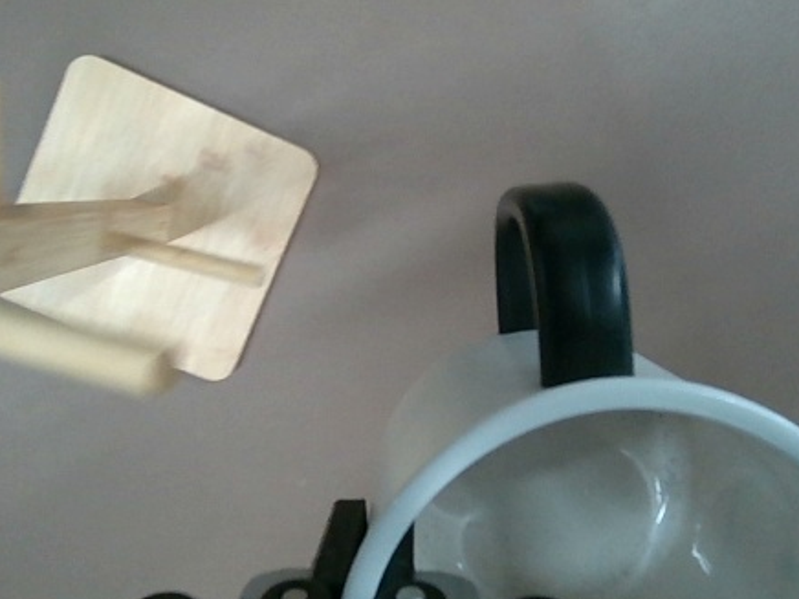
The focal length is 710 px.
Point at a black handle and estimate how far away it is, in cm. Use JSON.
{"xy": [558, 244], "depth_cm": 12.1}
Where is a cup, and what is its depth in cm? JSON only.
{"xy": [611, 486], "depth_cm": 19.4}
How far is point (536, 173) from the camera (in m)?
0.47
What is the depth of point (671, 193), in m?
0.48
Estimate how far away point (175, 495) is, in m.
0.48
